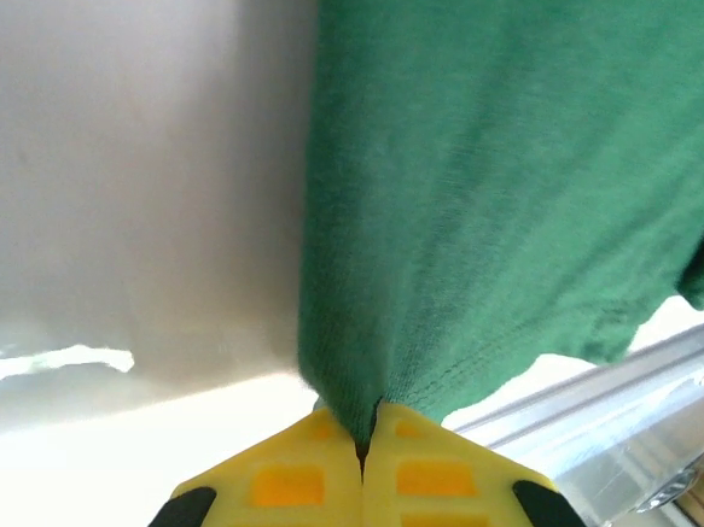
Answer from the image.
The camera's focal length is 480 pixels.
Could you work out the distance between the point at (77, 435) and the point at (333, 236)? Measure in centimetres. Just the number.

6.0

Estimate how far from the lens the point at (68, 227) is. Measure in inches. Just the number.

2.5

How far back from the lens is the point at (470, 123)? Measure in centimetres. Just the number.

8.8

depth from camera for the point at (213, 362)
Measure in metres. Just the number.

0.091

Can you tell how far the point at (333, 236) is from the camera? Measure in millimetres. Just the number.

82

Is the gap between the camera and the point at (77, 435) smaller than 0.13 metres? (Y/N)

Y.

